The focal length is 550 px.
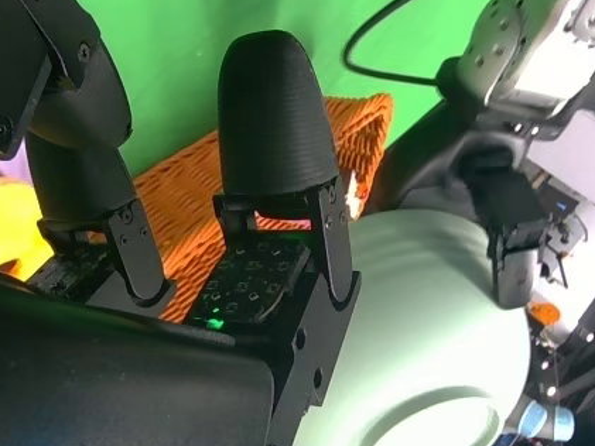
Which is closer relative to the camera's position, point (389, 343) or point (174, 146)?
point (389, 343)

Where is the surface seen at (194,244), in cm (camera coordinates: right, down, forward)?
(-6.5, 1.4, 34.3)

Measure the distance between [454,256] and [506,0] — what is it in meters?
0.144

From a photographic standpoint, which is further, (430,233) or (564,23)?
(430,233)

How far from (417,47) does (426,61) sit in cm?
5.5

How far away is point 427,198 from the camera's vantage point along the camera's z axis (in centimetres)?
34.7

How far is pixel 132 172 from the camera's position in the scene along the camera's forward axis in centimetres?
37.8

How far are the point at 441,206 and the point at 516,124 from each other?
0.224ft

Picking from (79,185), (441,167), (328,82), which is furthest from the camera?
(328,82)

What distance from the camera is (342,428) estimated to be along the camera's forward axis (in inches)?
12.29

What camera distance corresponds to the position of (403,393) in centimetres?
30.4

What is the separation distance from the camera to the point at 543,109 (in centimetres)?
31.0

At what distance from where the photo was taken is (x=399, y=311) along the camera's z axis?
303 millimetres

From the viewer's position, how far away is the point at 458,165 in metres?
0.330

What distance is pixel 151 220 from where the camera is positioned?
0.356 metres

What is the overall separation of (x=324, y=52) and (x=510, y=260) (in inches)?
10.67

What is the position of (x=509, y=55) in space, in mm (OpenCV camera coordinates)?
(112, -88, 291)

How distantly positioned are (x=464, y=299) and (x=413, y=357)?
0.147 feet

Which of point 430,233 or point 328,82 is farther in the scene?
point 328,82

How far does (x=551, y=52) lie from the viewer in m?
0.281

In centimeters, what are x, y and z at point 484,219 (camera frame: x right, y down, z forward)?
(10.6, -0.2, 31.4)

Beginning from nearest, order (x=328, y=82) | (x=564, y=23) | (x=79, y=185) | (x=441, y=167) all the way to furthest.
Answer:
(x=79, y=185), (x=564, y=23), (x=441, y=167), (x=328, y=82)

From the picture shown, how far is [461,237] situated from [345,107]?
143 mm
